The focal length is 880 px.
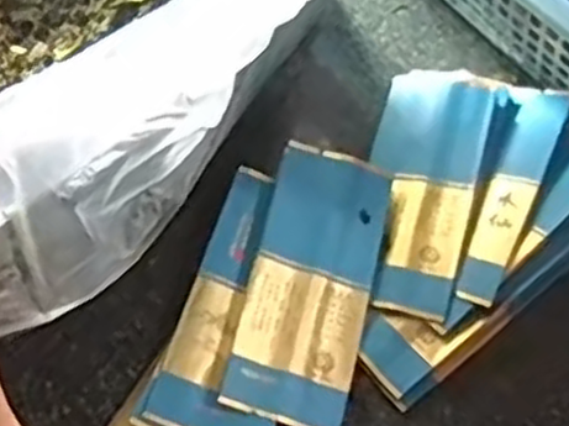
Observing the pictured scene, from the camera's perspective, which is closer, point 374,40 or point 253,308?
point 253,308

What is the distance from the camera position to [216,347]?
0.397m

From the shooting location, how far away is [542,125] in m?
0.454

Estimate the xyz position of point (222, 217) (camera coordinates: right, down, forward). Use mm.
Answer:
(-30, 2, 423)

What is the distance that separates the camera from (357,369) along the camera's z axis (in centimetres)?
40.3

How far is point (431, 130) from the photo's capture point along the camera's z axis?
45.4 centimetres

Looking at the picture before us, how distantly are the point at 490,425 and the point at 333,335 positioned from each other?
0.076 metres

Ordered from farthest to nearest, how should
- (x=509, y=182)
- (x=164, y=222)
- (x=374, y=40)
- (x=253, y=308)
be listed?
(x=374, y=40), (x=509, y=182), (x=253, y=308), (x=164, y=222)

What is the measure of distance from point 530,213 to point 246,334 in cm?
14.8

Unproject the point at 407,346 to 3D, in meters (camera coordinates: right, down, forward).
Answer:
(0.055, 0.059, 0.410)

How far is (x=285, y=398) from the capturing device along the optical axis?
388 mm

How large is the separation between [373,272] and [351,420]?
6.8cm

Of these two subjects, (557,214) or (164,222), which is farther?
(557,214)

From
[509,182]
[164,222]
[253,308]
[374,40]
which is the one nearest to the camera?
[164,222]

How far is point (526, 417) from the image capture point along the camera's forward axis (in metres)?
0.401

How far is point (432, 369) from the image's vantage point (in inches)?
15.93

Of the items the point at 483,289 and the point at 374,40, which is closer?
the point at 483,289

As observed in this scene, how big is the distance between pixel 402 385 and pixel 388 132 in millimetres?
132

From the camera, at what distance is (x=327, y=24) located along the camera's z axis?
518mm

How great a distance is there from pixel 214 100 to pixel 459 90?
170 mm

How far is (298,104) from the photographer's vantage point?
19.40 inches

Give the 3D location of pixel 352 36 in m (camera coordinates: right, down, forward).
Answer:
(0.040, -0.104, 0.517)

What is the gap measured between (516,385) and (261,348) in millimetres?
114
